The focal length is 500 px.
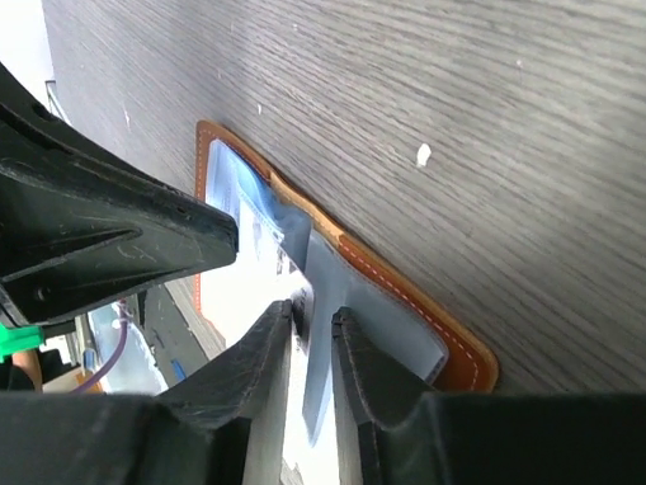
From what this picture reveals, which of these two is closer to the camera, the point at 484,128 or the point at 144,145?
the point at 484,128

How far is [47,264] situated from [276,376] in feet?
0.38

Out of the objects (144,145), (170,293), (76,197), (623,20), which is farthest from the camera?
(170,293)

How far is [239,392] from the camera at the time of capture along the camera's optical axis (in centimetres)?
7.9

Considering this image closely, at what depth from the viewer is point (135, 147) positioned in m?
0.34

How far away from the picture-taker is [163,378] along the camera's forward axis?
0.41 m

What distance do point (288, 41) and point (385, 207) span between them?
6.2 cm

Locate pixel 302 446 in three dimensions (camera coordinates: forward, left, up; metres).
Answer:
(0.193, 0.008, -0.080)

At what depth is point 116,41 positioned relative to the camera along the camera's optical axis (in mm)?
317

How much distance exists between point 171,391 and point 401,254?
0.07 m

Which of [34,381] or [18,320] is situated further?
[34,381]

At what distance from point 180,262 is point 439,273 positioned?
10.5cm

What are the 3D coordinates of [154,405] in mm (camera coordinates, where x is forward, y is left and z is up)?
(35, 12, -12)

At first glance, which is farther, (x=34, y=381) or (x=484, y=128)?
(x=34, y=381)

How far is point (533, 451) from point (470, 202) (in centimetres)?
7.9

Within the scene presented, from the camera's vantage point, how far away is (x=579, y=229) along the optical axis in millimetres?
87

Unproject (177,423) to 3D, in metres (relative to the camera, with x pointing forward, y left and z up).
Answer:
(0.040, 0.012, -0.015)

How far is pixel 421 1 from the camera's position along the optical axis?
10.5 cm

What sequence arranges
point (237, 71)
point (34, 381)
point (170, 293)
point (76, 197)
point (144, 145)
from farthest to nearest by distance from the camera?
point (34, 381), point (170, 293), point (144, 145), point (237, 71), point (76, 197)

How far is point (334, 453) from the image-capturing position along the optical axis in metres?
0.17

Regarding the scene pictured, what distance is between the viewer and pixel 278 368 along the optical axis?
0.09 metres

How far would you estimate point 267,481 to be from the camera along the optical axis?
7.8 centimetres

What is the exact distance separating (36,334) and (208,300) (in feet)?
2.95
